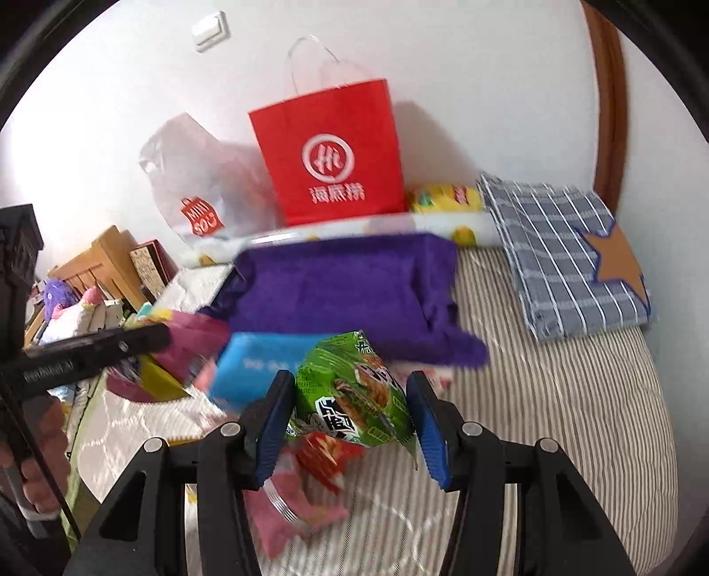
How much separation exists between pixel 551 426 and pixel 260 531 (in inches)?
11.11

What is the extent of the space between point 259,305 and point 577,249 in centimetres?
50.5

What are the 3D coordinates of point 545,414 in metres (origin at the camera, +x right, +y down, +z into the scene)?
(0.199, 0.108, 0.211)

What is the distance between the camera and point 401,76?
35.6cm

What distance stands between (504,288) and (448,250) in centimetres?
10.0

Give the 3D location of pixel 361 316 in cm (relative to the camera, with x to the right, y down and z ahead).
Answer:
(1.4, 1.0, 34.8)

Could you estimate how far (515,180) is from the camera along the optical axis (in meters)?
0.45

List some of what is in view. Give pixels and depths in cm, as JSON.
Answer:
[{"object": "blue box", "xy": [253, 368], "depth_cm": 25.0}, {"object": "green snack bag", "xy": [355, 399], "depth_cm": 9.4}, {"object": "red packet", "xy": [324, 452], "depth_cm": 19.5}]

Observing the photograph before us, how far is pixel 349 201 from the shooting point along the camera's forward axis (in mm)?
445

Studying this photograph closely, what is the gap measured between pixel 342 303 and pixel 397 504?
0.849ft

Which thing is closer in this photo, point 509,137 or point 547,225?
point 547,225

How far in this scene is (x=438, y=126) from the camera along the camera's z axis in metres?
0.41

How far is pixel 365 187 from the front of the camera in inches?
16.56

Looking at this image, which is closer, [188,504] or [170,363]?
[170,363]

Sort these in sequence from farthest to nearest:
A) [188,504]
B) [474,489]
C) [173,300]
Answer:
[173,300]
[188,504]
[474,489]

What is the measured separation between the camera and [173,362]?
15.6 centimetres

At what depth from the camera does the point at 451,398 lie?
25.3cm

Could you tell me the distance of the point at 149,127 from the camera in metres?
0.45
